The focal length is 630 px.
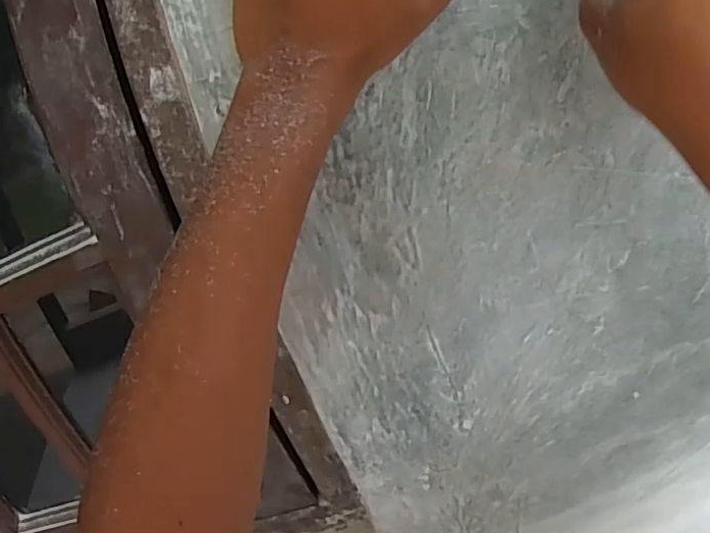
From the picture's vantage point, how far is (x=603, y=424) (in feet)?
1.500

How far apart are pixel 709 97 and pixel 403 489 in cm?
38.4

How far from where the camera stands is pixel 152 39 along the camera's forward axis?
321 mm

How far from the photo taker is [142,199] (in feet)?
1.219

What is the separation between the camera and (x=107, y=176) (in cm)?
36.1

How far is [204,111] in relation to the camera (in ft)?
1.042

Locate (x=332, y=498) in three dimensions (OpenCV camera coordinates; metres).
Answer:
(-0.027, 0.195, 0.513)

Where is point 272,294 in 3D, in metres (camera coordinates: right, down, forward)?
(-0.034, 0.011, 0.259)

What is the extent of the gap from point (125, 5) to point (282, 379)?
0.278m

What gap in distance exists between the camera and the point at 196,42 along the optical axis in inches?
11.72

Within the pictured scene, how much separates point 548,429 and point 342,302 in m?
0.200

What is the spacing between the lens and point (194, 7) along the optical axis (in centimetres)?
28.9

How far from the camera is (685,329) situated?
16.37 inches

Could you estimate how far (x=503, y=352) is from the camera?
0.412m

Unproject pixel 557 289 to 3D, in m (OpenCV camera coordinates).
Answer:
(0.131, 0.014, 0.389)
